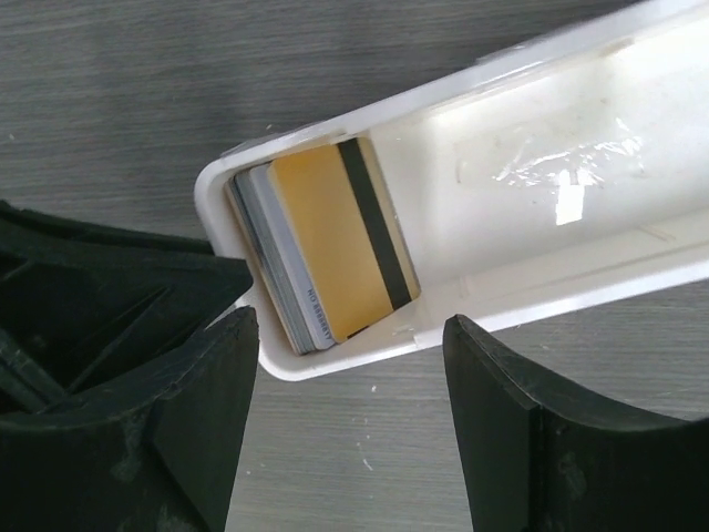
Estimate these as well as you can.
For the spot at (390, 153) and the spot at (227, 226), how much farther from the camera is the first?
3.7 centimetres.
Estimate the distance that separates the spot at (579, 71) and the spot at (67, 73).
26.3 centimetres.
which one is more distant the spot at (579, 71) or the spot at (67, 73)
The spot at (67, 73).
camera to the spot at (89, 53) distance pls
25.5 centimetres.
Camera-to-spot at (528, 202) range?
23.3 centimetres.
